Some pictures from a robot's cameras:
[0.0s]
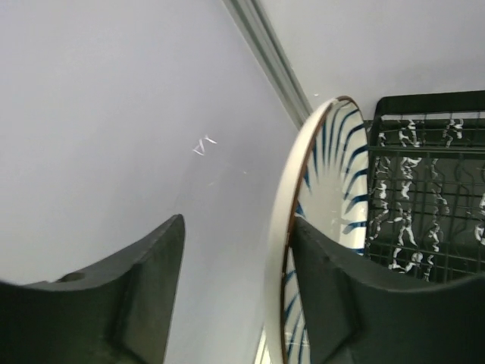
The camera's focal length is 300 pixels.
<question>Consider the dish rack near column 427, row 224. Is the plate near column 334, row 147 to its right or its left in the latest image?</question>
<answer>Left.</answer>
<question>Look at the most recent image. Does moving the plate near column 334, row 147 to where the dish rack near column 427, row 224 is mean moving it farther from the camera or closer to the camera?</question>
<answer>Farther.</answer>
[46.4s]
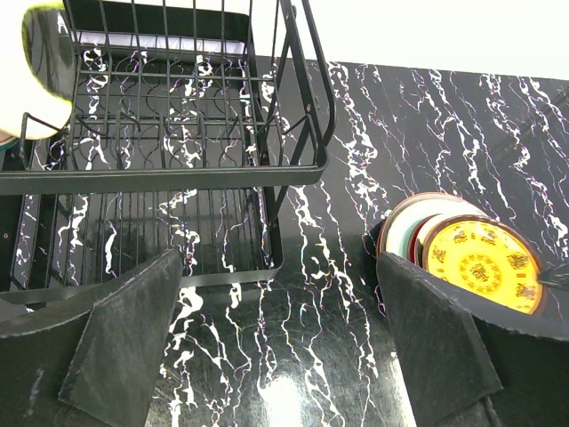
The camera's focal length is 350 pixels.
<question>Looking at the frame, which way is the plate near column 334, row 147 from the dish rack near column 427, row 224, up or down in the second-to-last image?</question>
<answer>Up.</answer>
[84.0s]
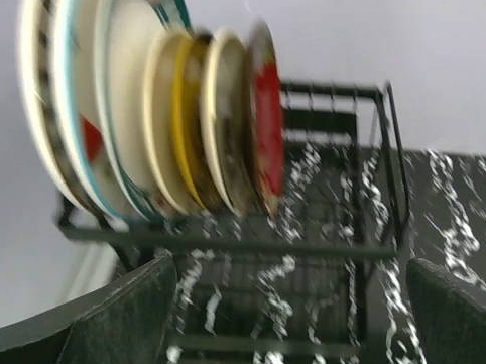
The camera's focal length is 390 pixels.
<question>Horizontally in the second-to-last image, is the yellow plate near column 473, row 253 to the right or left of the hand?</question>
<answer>Right.</answer>
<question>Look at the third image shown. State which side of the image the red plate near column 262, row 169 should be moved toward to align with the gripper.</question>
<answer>Right.</answer>
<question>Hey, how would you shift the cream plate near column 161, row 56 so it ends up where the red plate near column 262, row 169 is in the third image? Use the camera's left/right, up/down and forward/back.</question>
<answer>2.7 inches to the right, then 3.0 inches down, then 1.3 inches forward.</answer>
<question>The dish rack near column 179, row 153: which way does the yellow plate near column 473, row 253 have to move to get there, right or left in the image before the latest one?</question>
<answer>Left.</answer>
